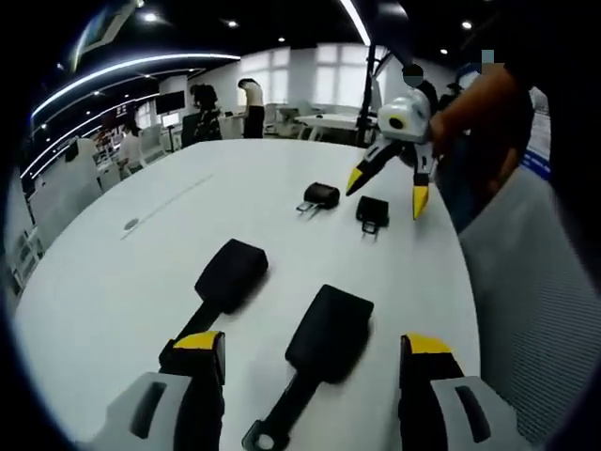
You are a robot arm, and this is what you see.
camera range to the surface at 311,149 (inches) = 24.8
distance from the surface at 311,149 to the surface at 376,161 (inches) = 15.5
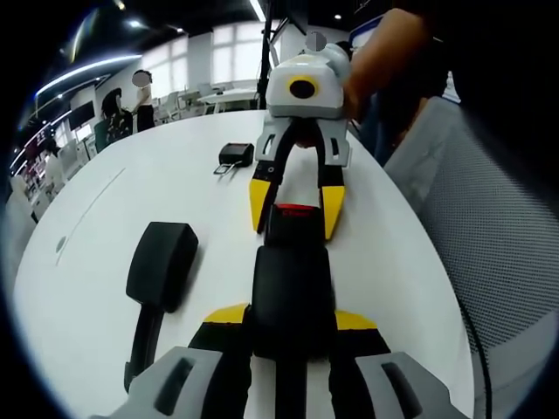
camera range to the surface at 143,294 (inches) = 3.9
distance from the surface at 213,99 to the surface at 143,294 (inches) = 81.9
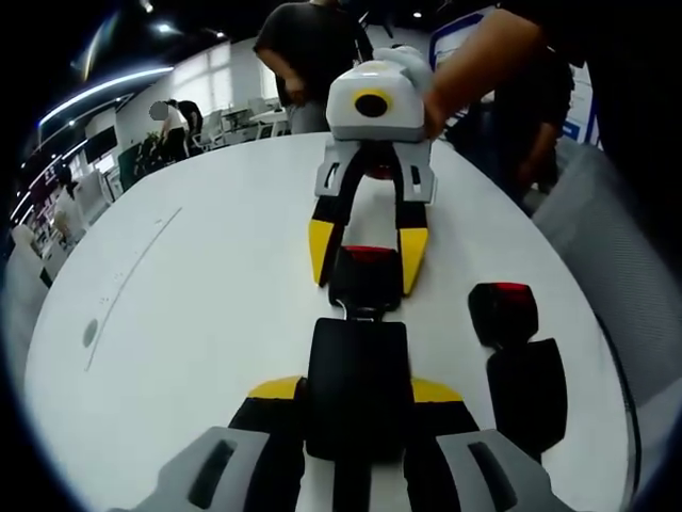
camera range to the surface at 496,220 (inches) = 10.1
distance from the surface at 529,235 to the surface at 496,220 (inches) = 2.2
